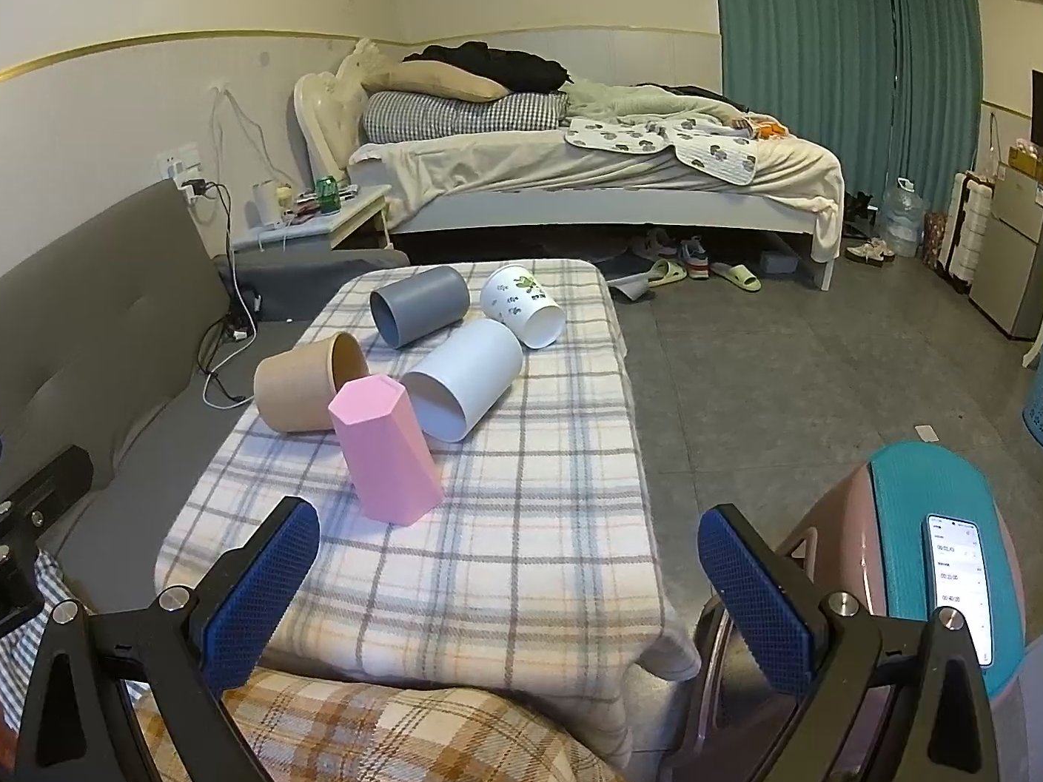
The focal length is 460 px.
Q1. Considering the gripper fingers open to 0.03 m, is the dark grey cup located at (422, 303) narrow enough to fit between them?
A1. no

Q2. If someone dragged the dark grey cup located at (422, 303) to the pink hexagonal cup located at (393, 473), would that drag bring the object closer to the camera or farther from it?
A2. closer

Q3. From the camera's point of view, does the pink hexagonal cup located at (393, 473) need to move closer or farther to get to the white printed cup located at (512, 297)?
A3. farther

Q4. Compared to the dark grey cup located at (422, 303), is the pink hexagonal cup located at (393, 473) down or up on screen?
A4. down

